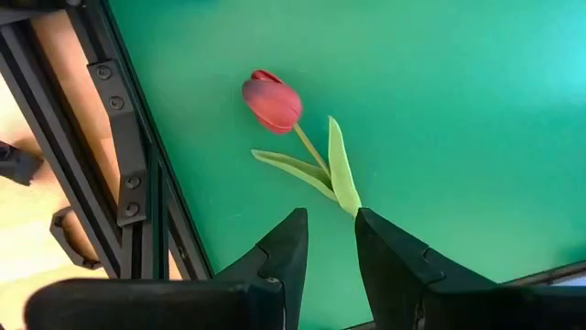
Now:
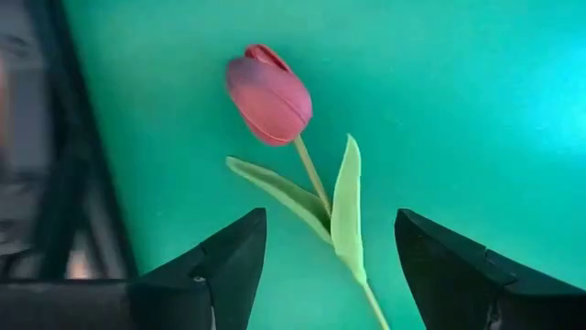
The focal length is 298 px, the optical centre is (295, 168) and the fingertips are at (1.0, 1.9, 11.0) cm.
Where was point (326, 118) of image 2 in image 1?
[313, 108]
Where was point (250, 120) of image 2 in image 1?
[263, 118]
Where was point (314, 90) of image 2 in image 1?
[302, 91]
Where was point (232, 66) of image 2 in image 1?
[244, 86]
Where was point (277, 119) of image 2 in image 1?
[281, 115]
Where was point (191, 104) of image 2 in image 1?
[222, 117]
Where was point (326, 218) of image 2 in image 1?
[328, 180]
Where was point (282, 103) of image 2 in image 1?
[281, 104]
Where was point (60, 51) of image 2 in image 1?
[138, 98]
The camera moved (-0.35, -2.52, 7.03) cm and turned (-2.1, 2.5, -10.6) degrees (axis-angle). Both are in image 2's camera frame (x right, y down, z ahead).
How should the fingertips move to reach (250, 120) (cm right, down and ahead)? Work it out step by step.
Match in image 1: (263, 118)
Lens distortion: small
Without the rotation = (263, 118) rotated by (2.1, -2.5, 10.6) degrees = (260, 100)
Shift in y = 100 - 120 = -20 px
Pixels from centre = 100 - 168 = -68 px
Depth = (focal length · move down - pixels from centre · move ahead) / shift = (298 · (-2.52) - (-68) · 7.03) / (-20) = (-750.96 - (-478.04)) / (-20) = -272.92 / (-20) = 13.6 cm
Right of the camera = (x - centre x) · depth / focal length = (250 - 295) · 13.6 / 298 = -2.1 cm
Down from the camera = (y - centre y) · depth / focal length = (120 - 168) · 13.6 / 298 = -2.2 cm
Offset = (right, down, depth) - fingertips = (-2.1, -2.2, 13.6) - (1.0, 1.9, 11.0) = (-3.1, -4.1, 2.6) cm
Between the fingers? no
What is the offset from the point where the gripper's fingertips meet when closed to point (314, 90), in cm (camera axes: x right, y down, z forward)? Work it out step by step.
Match in image 1: (302, 91)
Lens distortion: small
Without the rotation = (302, 91) rotated by (2.1, -2.5, 10.6) degrees = (304, 81)
Shift in x = 304 - 314 = -10 px
Pixels from centre = 304 - 295 = 9 px
Depth = (focal length · move right - pixels from centre · move ahead) / shift = (298 · (-0.35) - 9 · 7.03) / (-10) = (-104.3 - 63.27) / (-10) = -167.57 / (-10) = 16.8 cm
Right of the camera = (x - centre x) · depth / focal length = (314 - 295) · 16.8 / 298 = 1.1 cm
Down from the camera = (y - centre y) · depth / focal length = (90 - 168) · 16.8 / 298 = -4.4 cm
Offset = (right, down, depth) - fingertips = (1.1, -4.4, 16.8) - (1.0, 1.9, 11.0) = (0.1, -6.3, 5.8) cm
Between the fingers? no
